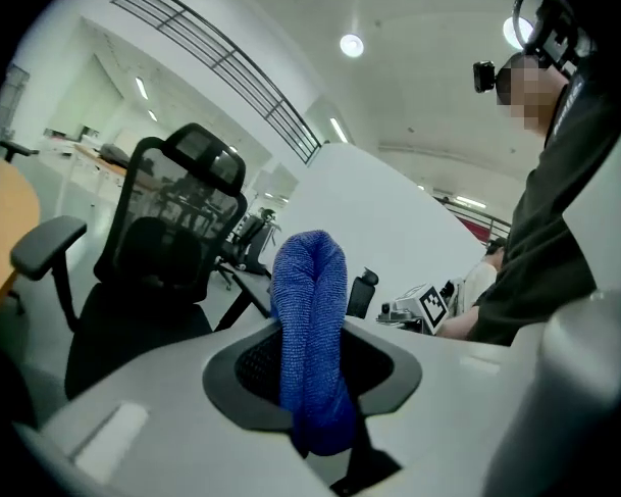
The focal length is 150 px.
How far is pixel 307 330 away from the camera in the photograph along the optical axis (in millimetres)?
90

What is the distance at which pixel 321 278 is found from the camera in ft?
0.342

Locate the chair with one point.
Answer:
(154, 284)

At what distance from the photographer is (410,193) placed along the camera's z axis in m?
2.089

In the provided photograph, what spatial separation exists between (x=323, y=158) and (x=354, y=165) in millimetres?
1070

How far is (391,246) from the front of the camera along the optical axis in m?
2.060

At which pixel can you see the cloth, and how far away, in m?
[312,344], 0.087 m

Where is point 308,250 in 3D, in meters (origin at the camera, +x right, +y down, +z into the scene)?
(-0.001, 0.001, 0.108)

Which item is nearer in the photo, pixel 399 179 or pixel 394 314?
pixel 394 314

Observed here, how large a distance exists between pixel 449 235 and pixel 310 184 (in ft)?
9.760

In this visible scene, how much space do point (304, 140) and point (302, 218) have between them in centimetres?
219.6

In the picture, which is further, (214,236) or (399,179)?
(399,179)

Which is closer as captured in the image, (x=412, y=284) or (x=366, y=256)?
(x=412, y=284)

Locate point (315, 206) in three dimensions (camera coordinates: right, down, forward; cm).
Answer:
(10.8, -88.1, 314.9)

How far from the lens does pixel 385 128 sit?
13.508ft

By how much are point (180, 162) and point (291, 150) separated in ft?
11.311

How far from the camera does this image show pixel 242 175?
58.8 centimetres

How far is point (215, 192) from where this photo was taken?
56.7 cm

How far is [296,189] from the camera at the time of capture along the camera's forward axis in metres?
3.750
